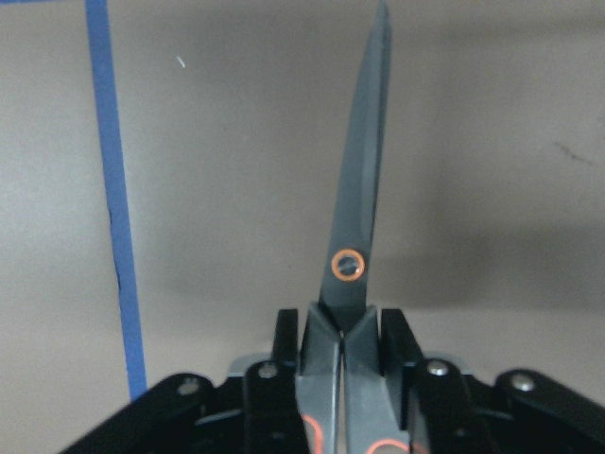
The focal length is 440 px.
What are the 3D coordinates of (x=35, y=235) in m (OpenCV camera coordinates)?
(-0.127, 0.004, 0.205)

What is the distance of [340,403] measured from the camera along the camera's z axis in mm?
140

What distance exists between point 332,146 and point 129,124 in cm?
9.0

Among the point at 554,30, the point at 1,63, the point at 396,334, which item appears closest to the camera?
the point at 396,334

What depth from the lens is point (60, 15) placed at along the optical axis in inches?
7.40

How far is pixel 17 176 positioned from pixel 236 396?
0.538 ft

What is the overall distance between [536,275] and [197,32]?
171 mm

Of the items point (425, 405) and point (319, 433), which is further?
point (319, 433)

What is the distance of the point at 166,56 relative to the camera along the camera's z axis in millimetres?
185

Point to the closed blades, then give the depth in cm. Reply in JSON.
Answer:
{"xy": [365, 189], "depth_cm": 14.1}

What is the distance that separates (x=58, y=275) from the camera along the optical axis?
0.206 meters

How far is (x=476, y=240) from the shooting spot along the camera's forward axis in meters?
0.177

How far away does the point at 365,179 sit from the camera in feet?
0.466

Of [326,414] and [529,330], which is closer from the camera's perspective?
[326,414]

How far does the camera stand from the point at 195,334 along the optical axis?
197mm

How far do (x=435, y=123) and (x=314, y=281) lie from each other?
82 millimetres

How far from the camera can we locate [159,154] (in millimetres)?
192

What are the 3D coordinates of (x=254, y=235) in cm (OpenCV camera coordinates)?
(-2.2, 0.4, 18.8)
